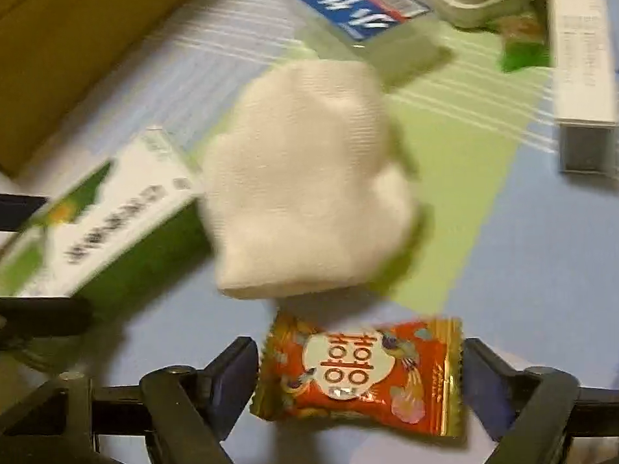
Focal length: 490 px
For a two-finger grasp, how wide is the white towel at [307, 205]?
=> roughly 0.07 meters
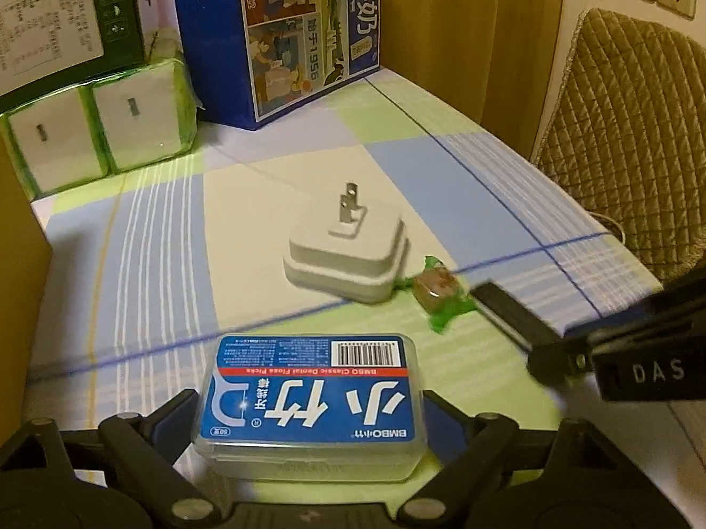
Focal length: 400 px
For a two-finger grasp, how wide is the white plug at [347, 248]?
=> roughly 0.06 meters
